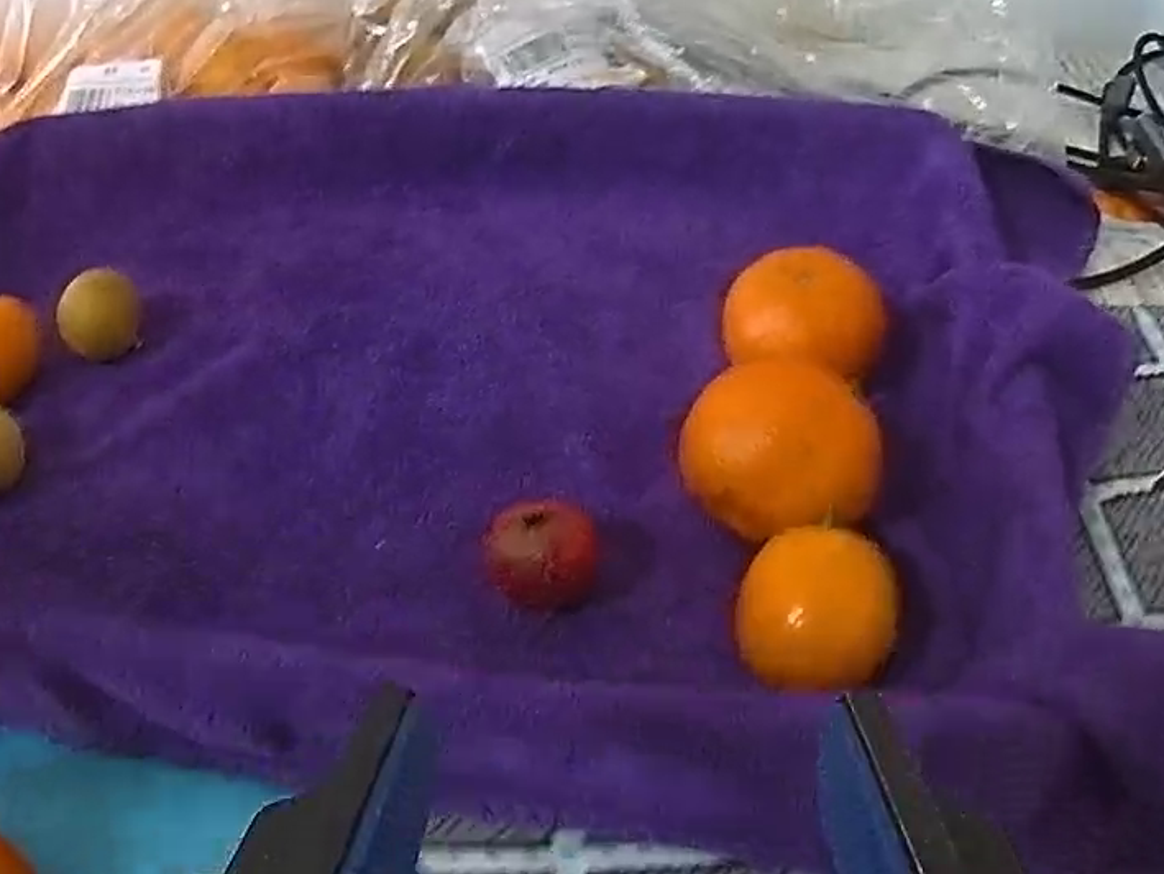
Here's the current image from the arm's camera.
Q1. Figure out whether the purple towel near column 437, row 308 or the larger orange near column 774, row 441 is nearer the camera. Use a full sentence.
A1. Between the larger orange near column 774, row 441 and the purple towel near column 437, row 308, the lens is nearest to the larger orange.

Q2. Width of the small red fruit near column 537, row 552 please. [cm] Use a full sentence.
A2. The physical width of the small red fruit near column 537, row 552 comes out to 2.3 centimeters.

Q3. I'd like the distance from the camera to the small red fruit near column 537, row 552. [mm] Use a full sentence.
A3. The estimated depth of the small red fruit near column 537, row 552 from the camera is 199 millimeters.

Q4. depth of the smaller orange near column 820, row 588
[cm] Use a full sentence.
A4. The smaller orange near column 820, row 588 appears at a camera distance of 18.1 centimeters.

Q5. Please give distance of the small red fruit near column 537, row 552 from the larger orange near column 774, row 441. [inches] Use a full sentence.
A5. As the crow flies, the small red fruit near column 537, row 552 to the larger orange near column 774, row 441 is 2.0 inches.

